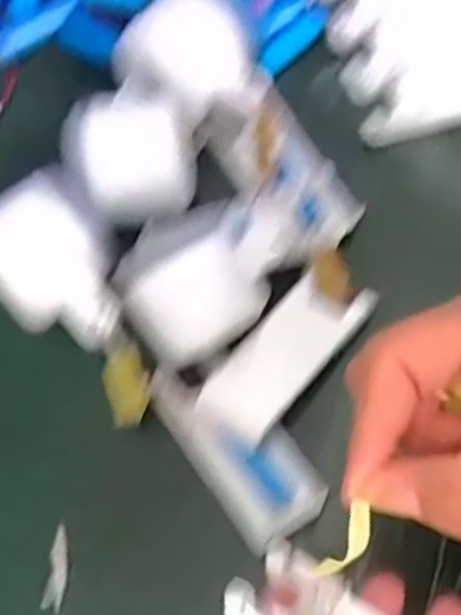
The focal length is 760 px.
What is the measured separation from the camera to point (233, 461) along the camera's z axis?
370mm

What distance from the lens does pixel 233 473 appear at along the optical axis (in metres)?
0.37

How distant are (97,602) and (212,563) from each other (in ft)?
0.21

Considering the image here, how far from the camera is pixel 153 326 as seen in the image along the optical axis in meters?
0.38

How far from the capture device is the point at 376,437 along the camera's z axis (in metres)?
0.23

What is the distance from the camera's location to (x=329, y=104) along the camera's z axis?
472mm

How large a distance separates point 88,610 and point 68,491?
0.07 meters

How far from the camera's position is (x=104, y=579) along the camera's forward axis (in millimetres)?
400

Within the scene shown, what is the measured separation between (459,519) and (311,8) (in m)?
0.37

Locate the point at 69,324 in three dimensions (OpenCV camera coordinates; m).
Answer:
(-0.080, 0.012, 0.403)

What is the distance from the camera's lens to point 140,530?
416 mm

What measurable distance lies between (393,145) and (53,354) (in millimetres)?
226

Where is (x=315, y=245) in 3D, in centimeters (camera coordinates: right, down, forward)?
(4.5, -3.0, 40.9)

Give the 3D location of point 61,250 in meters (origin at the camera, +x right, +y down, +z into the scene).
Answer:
(-0.082, -0.024, 0.405)

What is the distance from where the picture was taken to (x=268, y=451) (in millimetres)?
373

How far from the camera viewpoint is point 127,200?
0.42 metres
